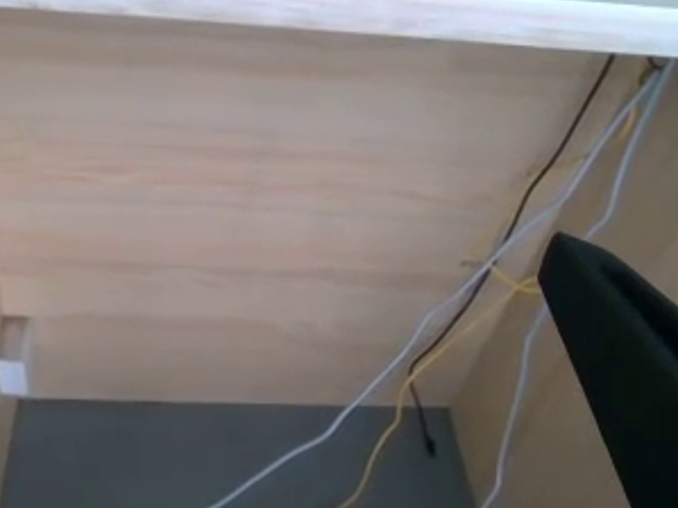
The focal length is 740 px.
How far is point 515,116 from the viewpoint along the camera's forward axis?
93.6cm

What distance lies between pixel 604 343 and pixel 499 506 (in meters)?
1.12

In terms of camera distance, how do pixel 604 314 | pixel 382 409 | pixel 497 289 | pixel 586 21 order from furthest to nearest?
pixel 382 409 > pixel 497 289 > pixel 586 21 > pixel 604 314

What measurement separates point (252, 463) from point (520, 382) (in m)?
0.41

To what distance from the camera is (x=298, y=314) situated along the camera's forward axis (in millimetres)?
1113

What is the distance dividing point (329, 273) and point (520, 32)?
0.81 meters

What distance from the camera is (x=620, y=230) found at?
944mm

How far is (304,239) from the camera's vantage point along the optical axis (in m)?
1.02

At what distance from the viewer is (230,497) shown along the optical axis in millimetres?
1131

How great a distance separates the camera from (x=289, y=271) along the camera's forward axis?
105.3 centimetres

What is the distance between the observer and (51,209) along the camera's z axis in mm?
907

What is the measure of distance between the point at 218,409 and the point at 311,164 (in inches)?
19.45

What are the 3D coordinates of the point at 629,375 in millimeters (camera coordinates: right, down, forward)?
(40, 17, 116)

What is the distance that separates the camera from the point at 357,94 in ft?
2.88

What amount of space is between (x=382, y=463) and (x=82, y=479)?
46.5 cm

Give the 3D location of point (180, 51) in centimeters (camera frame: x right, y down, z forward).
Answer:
(-16.6, -21.3, 80.1)

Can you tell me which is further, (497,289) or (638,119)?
(497,289)

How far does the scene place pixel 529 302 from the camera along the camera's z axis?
111.9cm

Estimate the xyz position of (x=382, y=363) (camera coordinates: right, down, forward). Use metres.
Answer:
(0.066, 0.173, 1.224)

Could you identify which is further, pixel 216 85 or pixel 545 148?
pixel 545 148

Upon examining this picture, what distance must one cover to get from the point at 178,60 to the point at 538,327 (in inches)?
23.85

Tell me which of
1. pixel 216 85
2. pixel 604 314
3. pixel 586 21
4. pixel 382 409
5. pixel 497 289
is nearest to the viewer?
pixel 604 314

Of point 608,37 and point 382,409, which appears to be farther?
point 382,409
